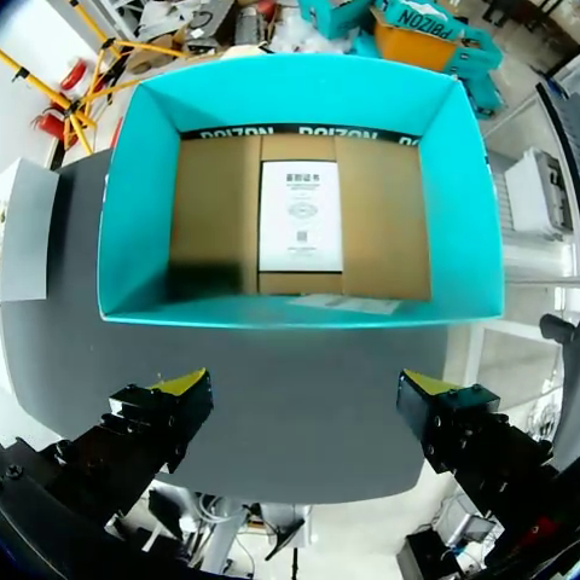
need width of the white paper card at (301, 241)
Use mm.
111 mm
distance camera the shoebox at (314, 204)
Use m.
0.345 m
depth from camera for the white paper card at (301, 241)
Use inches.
13.6 in
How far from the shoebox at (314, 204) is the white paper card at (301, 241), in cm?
5.5 cm
